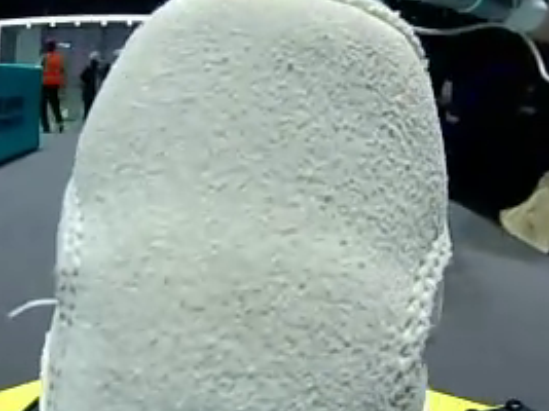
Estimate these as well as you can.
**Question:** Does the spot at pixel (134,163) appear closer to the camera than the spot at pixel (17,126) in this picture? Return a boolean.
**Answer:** True

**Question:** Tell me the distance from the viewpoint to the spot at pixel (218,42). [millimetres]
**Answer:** 52 mm.

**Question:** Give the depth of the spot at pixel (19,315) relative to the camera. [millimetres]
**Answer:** 184 mm.

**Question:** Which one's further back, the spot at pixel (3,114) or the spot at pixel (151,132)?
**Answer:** The spot at pixel (3,114).

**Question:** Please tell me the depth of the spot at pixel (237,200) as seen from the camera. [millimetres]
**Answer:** 49 mm.

